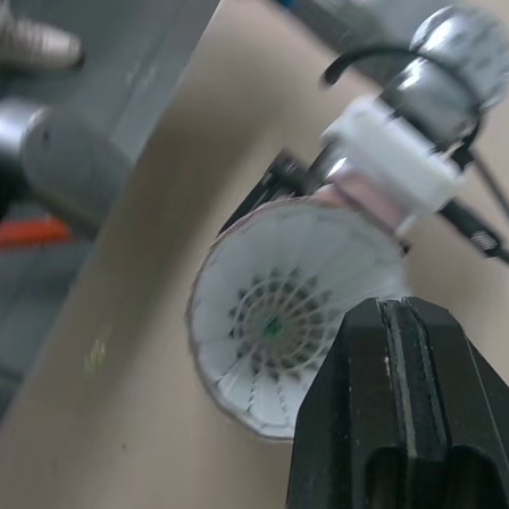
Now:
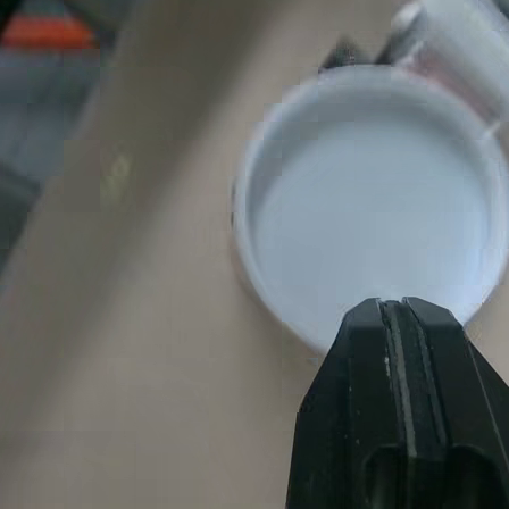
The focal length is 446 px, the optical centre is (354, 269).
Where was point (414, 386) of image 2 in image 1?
on the gripper
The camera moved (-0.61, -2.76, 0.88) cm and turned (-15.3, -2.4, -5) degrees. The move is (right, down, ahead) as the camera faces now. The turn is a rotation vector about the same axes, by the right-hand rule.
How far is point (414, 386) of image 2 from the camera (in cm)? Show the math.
Same point in image 1: it moves with the camera, so can't triangulate
Depth ≈ 6.4 cm
